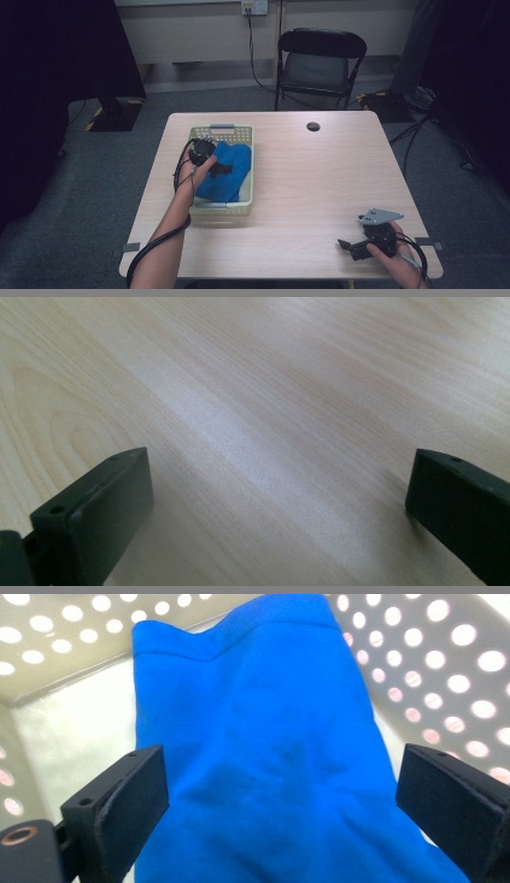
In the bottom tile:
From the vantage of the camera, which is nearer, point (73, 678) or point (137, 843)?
point (137, 843)

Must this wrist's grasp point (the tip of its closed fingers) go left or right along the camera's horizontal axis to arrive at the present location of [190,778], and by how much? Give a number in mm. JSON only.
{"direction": "left", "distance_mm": 43}

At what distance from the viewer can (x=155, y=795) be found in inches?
3.37

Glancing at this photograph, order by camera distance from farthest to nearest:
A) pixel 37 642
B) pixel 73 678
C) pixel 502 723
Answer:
pixel 73 678
pixel 37 642
pixel 502 723

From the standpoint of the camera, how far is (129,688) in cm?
16.1

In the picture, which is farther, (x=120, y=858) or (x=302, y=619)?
(x=302, y=619)

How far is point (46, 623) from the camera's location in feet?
0.43

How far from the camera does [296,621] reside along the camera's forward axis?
14.2 centimetres

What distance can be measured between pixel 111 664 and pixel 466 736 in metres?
0.20

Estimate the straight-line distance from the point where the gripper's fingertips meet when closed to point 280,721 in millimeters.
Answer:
22

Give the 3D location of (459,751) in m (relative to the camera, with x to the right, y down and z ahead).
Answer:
(0.106, 0.007, 0.133)

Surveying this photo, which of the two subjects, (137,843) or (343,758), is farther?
(343,758)

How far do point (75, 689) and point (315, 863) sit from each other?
0.17 m

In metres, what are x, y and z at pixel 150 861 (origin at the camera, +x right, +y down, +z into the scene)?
(-0.048, 0.058, 0.120)

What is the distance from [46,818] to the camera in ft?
0.42

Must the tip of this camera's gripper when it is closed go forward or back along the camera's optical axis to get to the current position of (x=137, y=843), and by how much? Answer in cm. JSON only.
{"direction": "back", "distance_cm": 3.8}

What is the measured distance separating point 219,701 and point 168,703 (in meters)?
0.03

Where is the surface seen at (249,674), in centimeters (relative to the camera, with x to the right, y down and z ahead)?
(-0.2, -3.3, 13.6)

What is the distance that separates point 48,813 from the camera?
13.1 centimetres

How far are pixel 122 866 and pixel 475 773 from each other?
97 mm

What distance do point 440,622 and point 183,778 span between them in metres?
0.14

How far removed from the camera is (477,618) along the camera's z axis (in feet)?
0.34

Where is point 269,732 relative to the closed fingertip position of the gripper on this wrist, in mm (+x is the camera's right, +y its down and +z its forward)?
(-3, -9, 13)

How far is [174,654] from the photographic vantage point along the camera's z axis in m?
0.15

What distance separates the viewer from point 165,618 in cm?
16.4

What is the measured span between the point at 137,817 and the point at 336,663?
12.5cm

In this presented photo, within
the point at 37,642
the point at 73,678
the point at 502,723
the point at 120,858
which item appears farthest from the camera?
the point at 73,678
